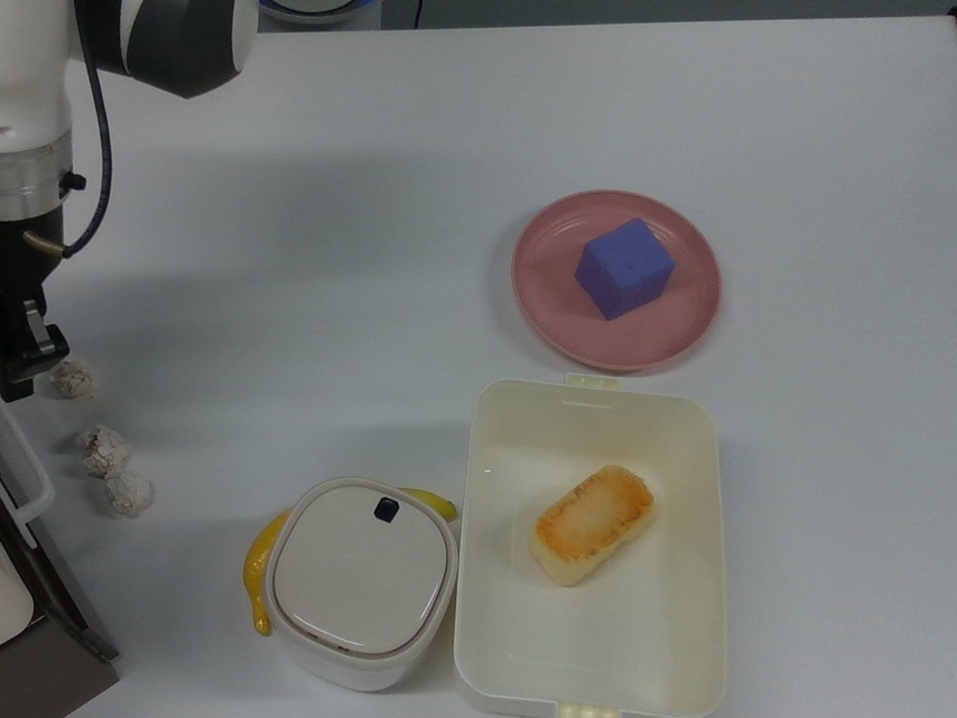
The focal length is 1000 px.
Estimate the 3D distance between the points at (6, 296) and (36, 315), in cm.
2.2
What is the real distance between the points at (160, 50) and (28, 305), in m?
0.185
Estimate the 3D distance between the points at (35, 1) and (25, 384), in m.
0.296
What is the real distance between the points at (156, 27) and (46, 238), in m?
0.146
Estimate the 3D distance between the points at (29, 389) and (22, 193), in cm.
19.1
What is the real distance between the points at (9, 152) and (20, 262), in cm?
8.4
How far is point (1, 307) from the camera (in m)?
0.651
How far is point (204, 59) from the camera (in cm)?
58.7
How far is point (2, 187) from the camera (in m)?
0.566
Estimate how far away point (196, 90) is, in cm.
61.6
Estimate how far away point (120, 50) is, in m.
0.588
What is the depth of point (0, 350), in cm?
67.9
